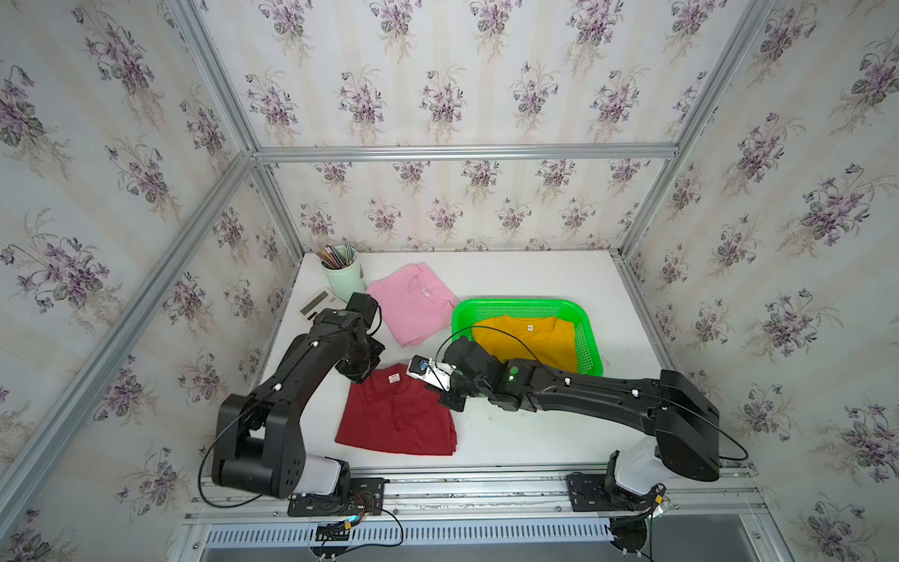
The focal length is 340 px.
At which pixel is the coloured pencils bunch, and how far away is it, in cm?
(330, 258), 102.5 cm
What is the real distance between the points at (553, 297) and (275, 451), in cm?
88.6
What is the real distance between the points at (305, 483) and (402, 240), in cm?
84.3
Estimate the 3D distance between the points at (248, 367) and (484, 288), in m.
0.738
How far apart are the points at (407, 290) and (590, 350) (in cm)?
56.5
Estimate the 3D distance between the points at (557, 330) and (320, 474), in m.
0.675
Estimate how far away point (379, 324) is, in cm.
75.2
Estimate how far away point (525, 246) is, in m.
1.258
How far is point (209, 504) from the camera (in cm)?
40.6
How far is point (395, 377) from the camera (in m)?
0.828
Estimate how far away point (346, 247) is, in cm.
102.5
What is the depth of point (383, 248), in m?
1.259
